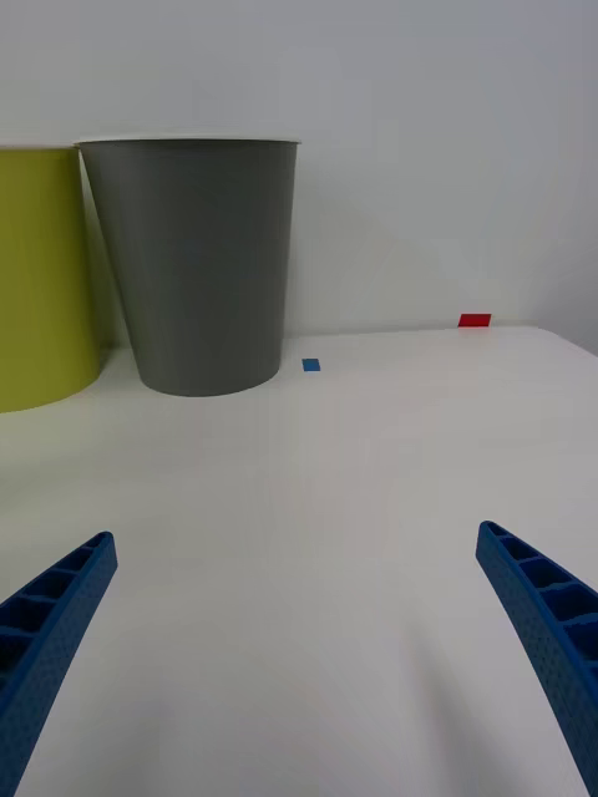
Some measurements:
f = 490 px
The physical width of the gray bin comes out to seventeen centimetres.
